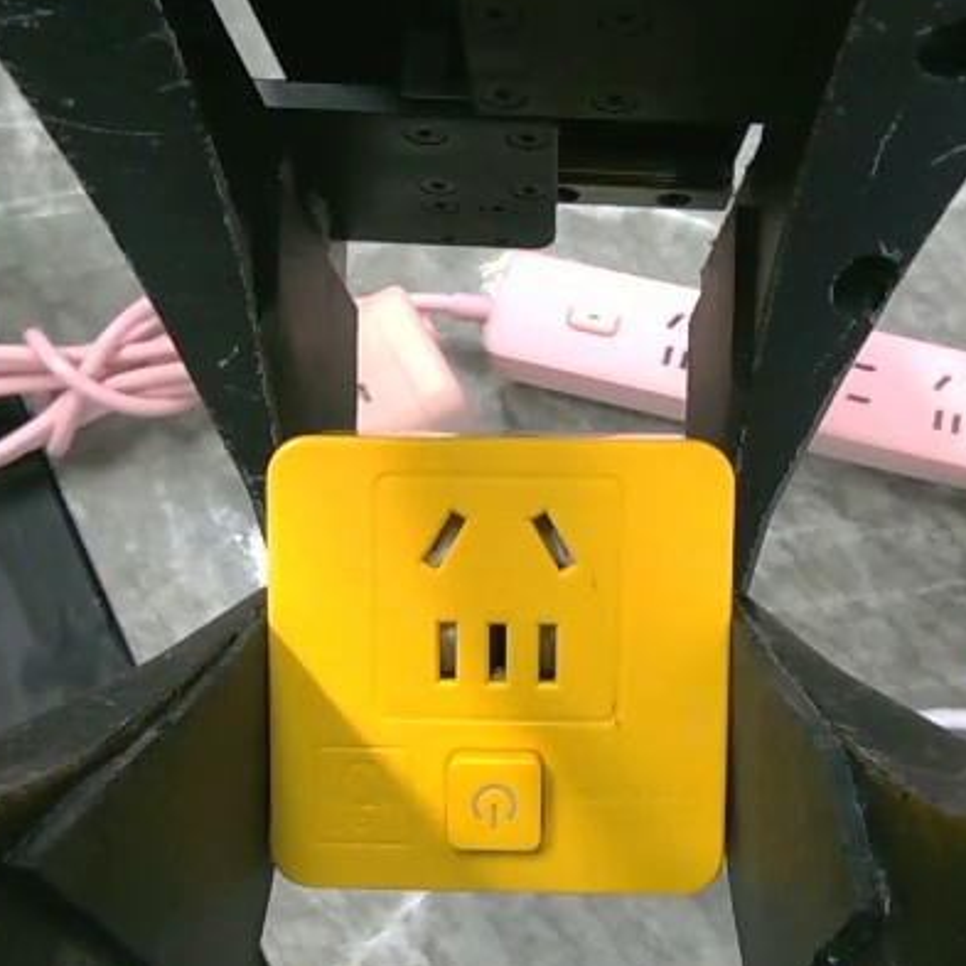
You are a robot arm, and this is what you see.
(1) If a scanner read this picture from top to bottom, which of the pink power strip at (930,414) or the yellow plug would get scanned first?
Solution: the pink power strip
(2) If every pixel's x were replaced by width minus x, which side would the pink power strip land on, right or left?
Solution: left
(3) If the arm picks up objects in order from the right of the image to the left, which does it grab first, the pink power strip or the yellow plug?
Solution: the pink power strip
